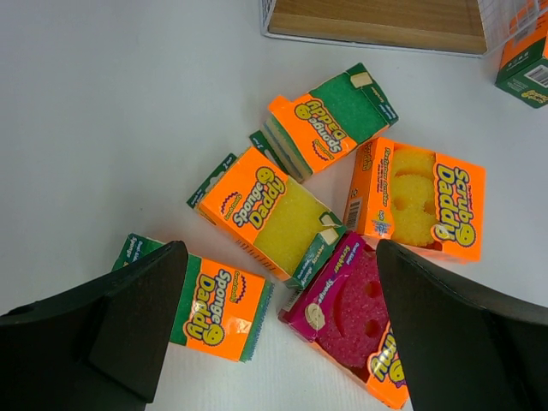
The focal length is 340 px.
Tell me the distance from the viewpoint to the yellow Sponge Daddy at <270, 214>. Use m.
0.290 m
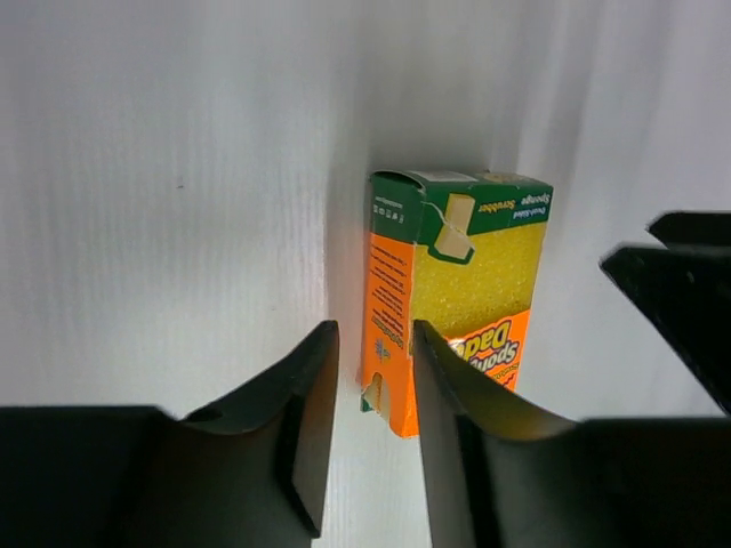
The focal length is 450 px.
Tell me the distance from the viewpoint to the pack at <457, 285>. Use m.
0.192 m
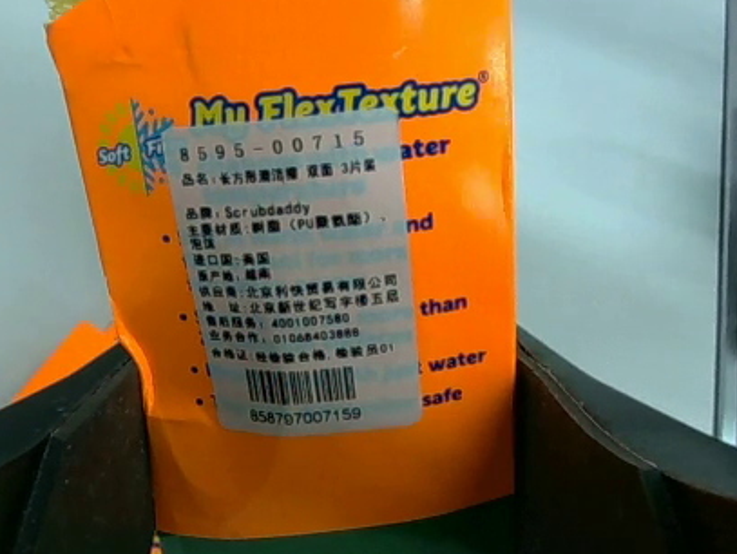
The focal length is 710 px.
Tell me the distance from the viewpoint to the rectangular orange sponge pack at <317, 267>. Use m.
0.105 m
